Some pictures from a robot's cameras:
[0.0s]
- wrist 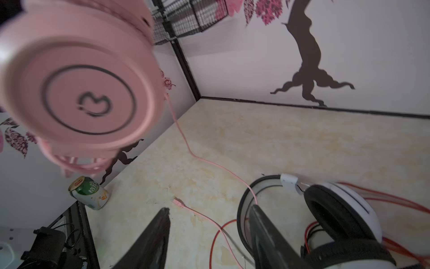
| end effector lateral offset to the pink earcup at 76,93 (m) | left: 0.086 |
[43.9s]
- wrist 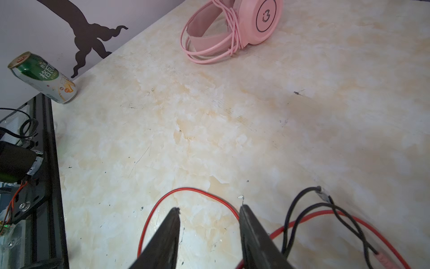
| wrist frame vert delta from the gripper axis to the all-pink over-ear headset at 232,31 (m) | up: 0.112 |
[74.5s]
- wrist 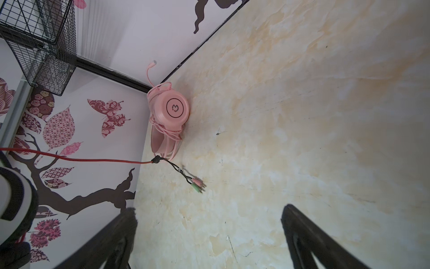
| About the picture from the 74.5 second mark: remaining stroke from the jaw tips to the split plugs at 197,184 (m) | 0.196 |
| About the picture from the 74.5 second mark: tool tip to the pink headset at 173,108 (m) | 0.350 |
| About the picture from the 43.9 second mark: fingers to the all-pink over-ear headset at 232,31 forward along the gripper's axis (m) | 0.265 |
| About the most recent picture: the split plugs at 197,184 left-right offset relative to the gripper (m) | left: 0.023 |
